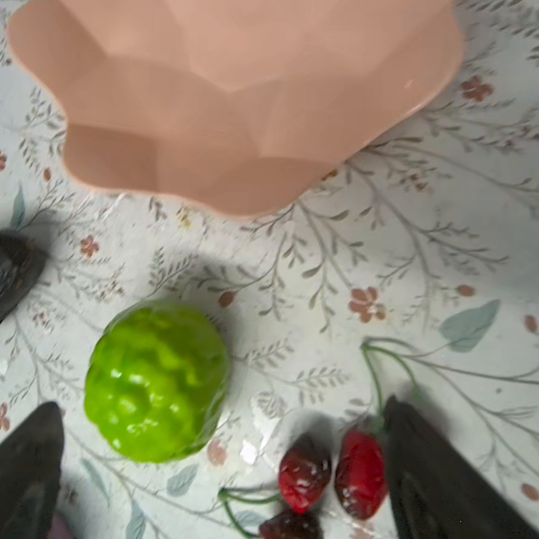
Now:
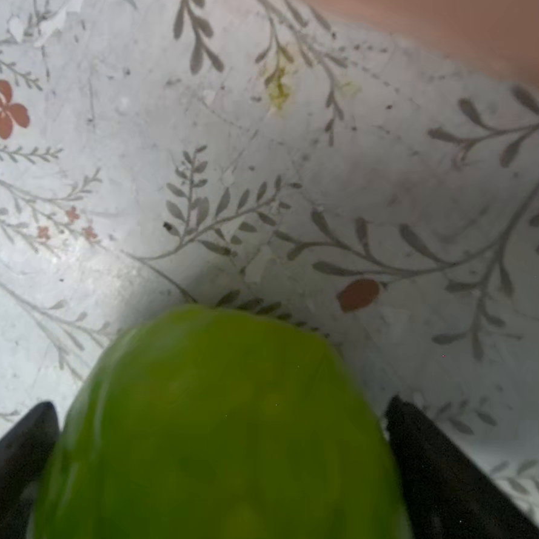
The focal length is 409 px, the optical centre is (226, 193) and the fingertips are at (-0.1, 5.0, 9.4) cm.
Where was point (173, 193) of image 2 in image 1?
[152, 268]
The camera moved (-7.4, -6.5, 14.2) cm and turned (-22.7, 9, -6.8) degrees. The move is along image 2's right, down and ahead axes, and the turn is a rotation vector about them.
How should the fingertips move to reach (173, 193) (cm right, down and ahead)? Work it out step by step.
In image 1: (152, 268)
Lens distortion: small, but non-square pixels can throw off triangulation
Depth ≈ 10.5 cm
Right of the camera = (x - centre x) · depth / focal length = (173 - 226) · 10.5 / 409 = -1.4 cm
Down from the camera = (y - centre y) · depth / focal length = (193 - 193) · 10.5 / 409 = 0.0 cm
From the fingertips = (right, down, depth) - fingertips = (-1.4, 0.0, 10.5) - (-0.1, 5.0, 9.4) = (-1.3, -5.0, 1.1) cm
Between the fingers? no
